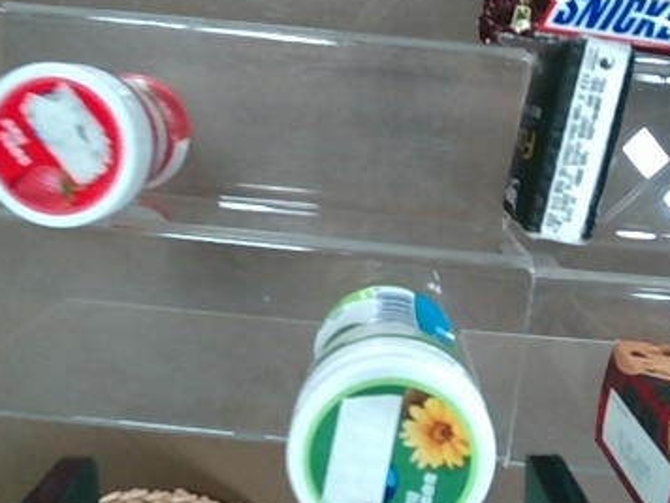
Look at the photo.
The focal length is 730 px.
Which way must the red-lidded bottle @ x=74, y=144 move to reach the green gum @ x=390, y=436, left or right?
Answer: right
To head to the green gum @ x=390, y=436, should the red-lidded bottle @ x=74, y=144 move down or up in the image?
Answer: down
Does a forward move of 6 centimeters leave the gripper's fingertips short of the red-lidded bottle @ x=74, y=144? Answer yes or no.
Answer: yes
